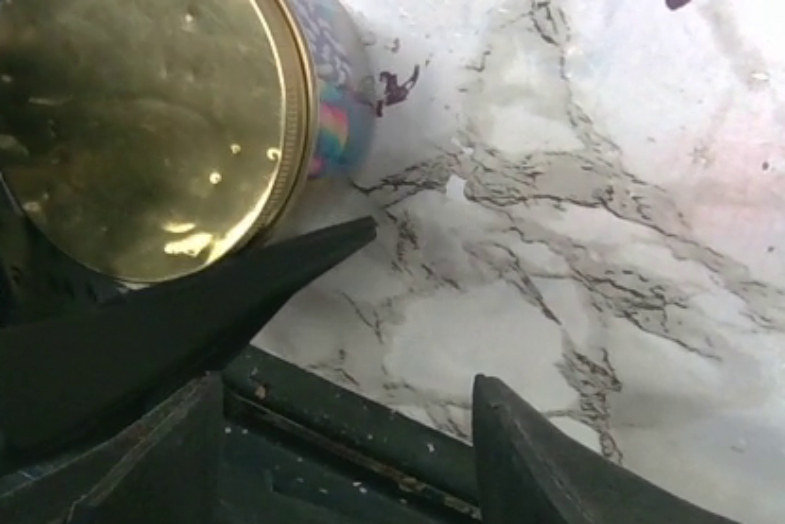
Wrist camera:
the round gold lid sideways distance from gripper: 0.044 meters left.
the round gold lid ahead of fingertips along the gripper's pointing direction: 0.061 meters.
